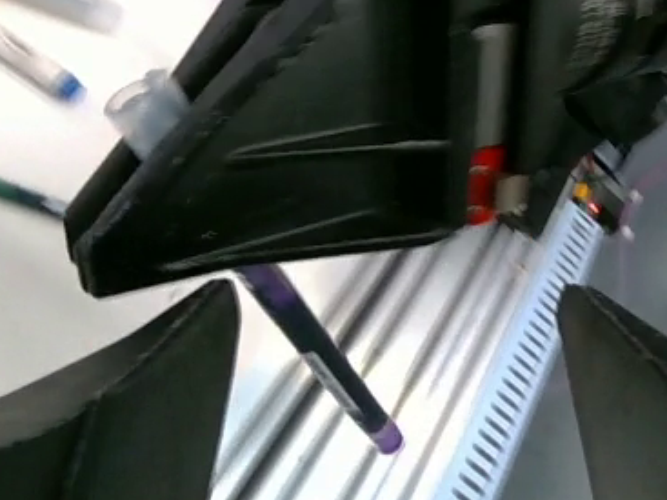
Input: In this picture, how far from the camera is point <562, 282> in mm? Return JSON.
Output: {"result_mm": 549}
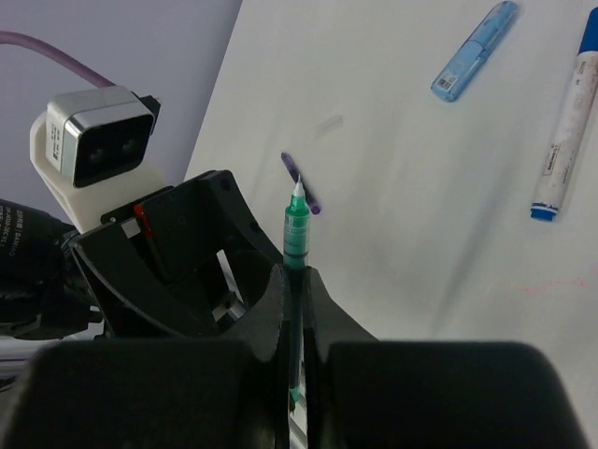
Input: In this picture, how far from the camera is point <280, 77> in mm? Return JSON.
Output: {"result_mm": 532}
